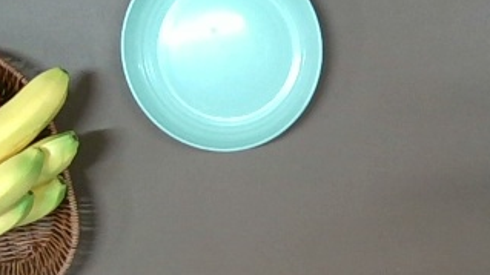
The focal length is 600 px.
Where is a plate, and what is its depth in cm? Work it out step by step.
Location: (220, 43)
Opposite edges: (122, 48), (321, 48)
Span in the image = 321 − 122 = 199 px
True span ≈ 19.7 cm
Depth = focal length × true span / span in the image = 600 × 19.7 / 199 = 59.4 cm
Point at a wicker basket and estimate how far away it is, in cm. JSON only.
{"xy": [13, 268], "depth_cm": 65.6}
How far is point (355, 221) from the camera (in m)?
0.641
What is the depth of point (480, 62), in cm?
60.0
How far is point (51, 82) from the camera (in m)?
0.563
